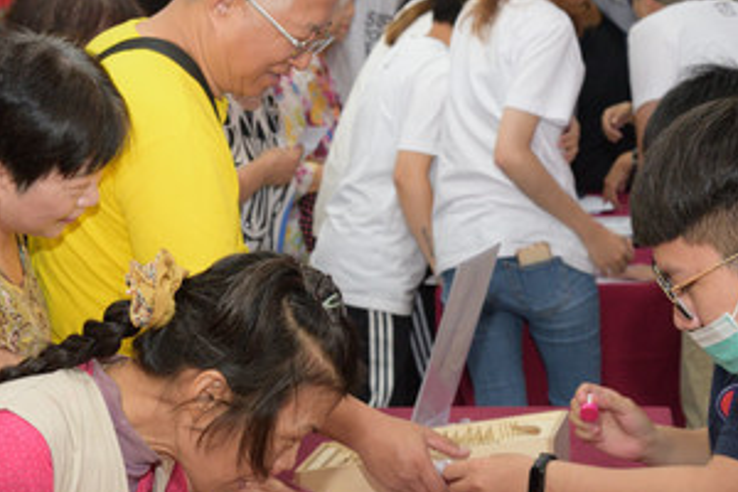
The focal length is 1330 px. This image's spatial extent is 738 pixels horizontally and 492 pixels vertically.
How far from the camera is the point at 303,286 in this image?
160cm

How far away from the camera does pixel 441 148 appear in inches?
121

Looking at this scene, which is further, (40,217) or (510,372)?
(510,372)

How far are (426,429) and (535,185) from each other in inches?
41.1

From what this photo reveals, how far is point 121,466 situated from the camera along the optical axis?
1463 mm

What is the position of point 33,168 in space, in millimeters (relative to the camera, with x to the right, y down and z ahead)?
(-450, -104, 1778)

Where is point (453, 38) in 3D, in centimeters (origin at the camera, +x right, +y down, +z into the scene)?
(19, -47, 306)

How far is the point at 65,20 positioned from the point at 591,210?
1.53 meters

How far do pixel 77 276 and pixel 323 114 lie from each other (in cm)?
192

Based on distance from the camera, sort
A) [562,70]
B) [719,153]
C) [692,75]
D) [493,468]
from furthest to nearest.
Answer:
[562,70] → [692,75] → [493,468] → [719,153]

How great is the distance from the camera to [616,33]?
4.28 metres

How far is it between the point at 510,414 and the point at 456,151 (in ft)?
2.88

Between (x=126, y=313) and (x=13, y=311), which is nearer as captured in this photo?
(x=126, y=313)

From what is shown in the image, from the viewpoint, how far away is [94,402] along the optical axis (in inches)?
58.5

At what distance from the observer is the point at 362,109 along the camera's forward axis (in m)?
3.24

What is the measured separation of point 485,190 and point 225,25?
3.65ft

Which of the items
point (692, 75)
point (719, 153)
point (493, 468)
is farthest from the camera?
point (692, 75)

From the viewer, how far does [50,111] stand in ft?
5.77

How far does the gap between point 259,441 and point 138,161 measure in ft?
1.58

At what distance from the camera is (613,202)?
12.2 ft

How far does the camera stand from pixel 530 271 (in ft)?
9.64

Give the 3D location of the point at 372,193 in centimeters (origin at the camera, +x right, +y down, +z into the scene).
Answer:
(1, -13, 321)

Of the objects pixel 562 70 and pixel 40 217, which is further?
pixel 562 70
